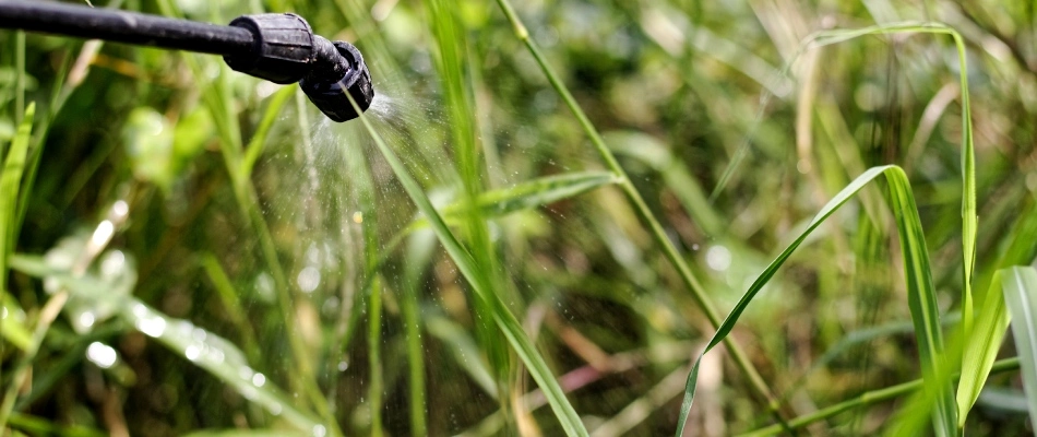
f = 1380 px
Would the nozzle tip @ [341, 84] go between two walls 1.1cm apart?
No
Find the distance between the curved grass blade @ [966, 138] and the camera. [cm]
57.2cm
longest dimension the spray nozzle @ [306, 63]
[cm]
5.6cm
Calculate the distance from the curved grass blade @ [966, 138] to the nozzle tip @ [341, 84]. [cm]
25.9cm
